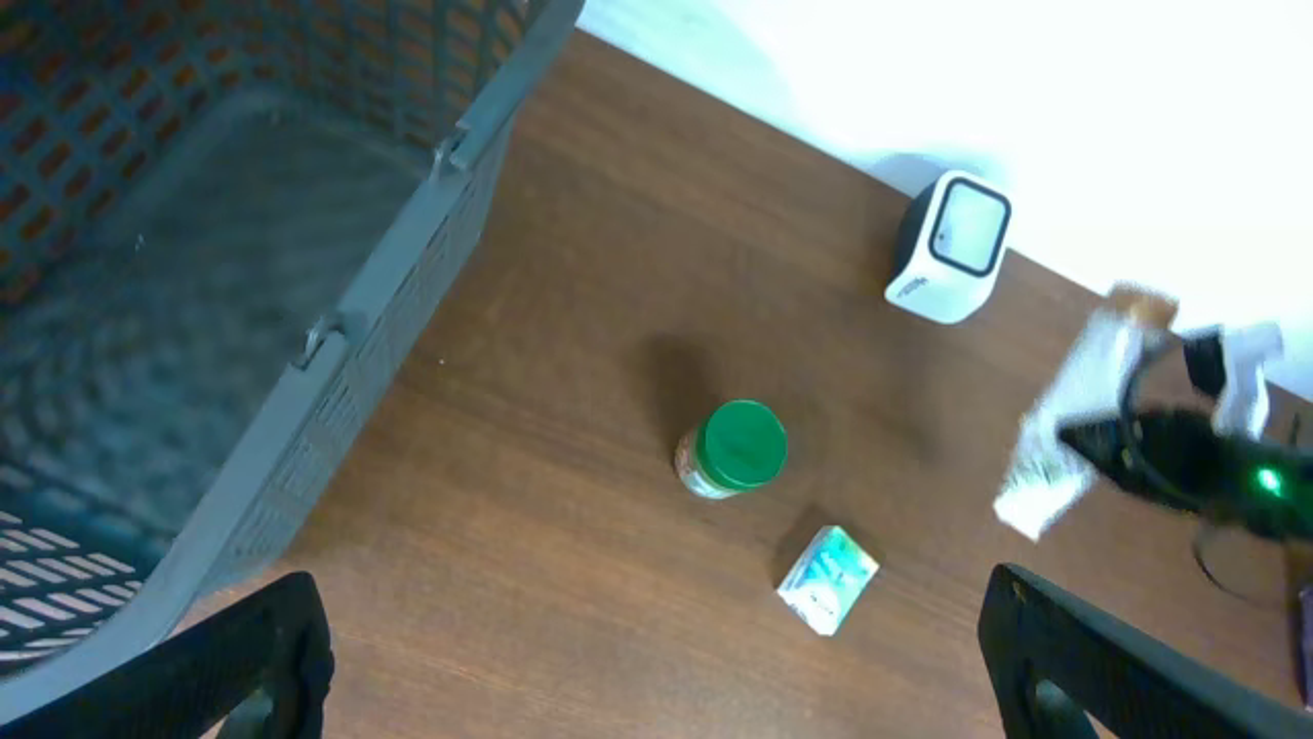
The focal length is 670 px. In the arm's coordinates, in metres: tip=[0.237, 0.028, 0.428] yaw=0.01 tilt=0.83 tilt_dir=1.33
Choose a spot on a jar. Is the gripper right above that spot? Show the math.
Jar: at (731, 452)
Going straight down, the gripper lands at: (499, 604)
Gap right in the image ≈ 0.157 m
Gap up in the image ≈ 0.108 m
Image right, in the arm's axes = (cos(yaw), sin(yaw)) = (cos(0.01), sin(0.01)) = (1.000, 0.010)
Image up, in the arm's axes = (-sin(yaw), cos(yaw)) = (-0.010, 1.000)
Move = gap right · image right + gap up · image up = 0.157 · (1.000, 0.010) + 0.108 · (-0.010, 1.000) = (0.156, 0.110) m
New position = tip + move = (0.237, 0.028) + (0.156, 0.110) = (0.393, 0.138) m
Length of the move = √(0.156² + 0.110²) = 0.191 m
Lined up (within 0.02 m)? 0.191 ≥ 0.02, so no
